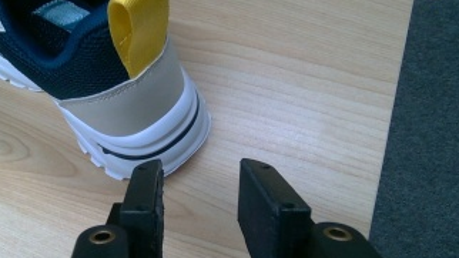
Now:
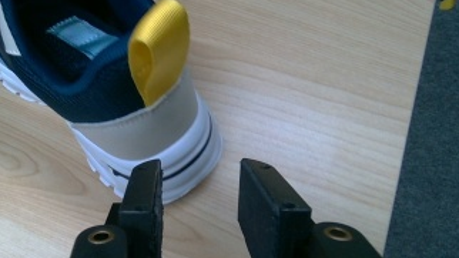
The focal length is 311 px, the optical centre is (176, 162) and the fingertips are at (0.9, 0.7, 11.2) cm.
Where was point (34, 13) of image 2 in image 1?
out of view
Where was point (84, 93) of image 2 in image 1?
[68, 64]
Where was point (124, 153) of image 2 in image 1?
[112, 129]
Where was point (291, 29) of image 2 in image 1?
[277, 9]
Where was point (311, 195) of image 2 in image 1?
[299, 170]
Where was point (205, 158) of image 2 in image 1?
[194, 135]
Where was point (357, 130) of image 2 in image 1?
[343, 105]
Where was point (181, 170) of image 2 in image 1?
[169, 146]
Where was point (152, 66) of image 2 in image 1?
[132, 31]
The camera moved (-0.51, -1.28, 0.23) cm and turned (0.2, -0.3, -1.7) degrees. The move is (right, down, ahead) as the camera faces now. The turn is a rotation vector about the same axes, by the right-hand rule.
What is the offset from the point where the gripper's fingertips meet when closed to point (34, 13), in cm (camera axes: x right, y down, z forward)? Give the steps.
Same point in image 1: out of view, so can't triangulate
Depth by eye ~ 17.5 cm
Right of the camera = (x - centre x) * depth / focal length = (34 - 176) * 17.5 / 311 = -8.0 cm
Down from the camera = (y - centre y) * depth / focal length = (13 - 162) * 17.5 / 311 = -8.4 cm
From the fingertips = (right, down, depth) - fingertips = (-8.0, -8.4, 17.5) - (0.9, 0.7, 11.2) = (-8.9, -9.1, 6.3) cm
Is that point where the fingertips would close? no
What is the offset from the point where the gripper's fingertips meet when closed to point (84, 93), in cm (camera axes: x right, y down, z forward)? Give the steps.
Same point in image 1: (68, 64)
Lens distortion: small
Without the rotation = (68, 64) rotated by (-0.2, 0.3, 1.7) degrees = (73, 62)
Shift in y = 62 - 93 = -31 px
Pixels from centre = 62 - 162 = -100 px
Depth = (focal length * move down - pixels from centre * move ahead) / shift = (311 * (-1.28) - (-100) * 0.23) / (-31) = (-398.08 - (-23)) / (-31) = -375.08 / (-31) = 12.1 cm
Right of the camera = (x - centre x) * depth / focal length = (84 - 176) * 12.1 / 311 = -3.6 cm
Down from the camera = (y - centre y) * depth / focal length = (93 - 162) * 12.1 / 311 = -2.7 cm
From the fingertips = (right, down, depth) - fingertips = (-3.6, -2.7, 12.1) - (0.9, 0.7, 11.2) = (-4.5, -3.4, 0.9) cm
Is that point where the fingertips would close? no
